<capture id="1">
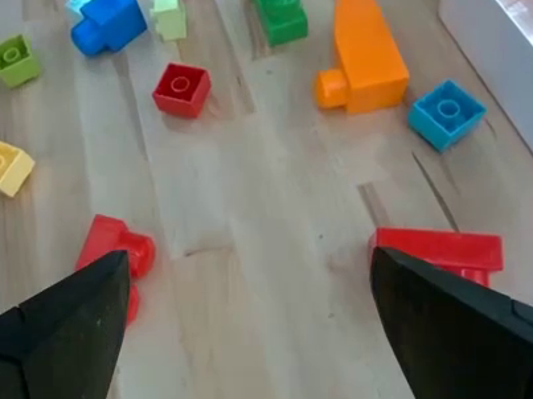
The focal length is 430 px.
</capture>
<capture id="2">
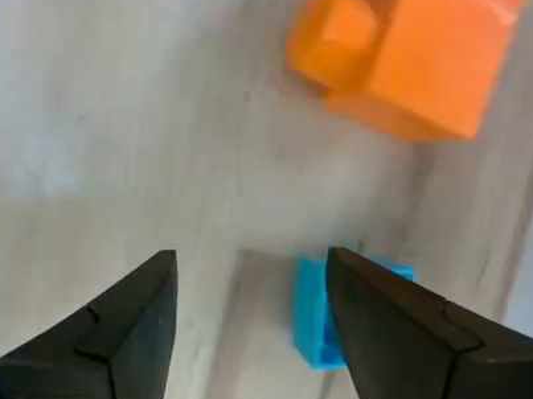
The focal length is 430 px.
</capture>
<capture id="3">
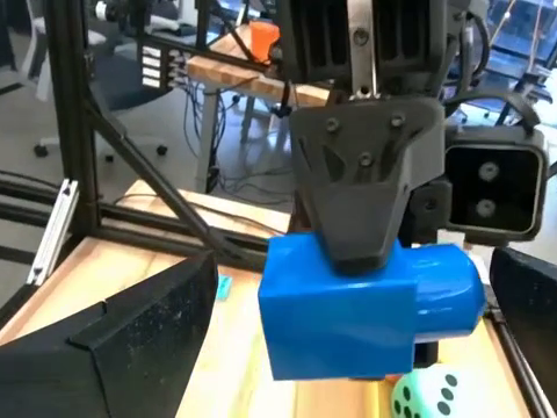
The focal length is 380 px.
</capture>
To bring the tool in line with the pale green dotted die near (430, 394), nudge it right.
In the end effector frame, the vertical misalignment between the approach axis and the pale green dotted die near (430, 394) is 30.7 centimetres down.
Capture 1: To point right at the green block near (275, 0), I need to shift 3.0 centimetres to the right and 8.2 centimetres up.
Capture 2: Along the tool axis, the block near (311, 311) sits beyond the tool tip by 2.1 centimetres.
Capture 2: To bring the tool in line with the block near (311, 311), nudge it right.
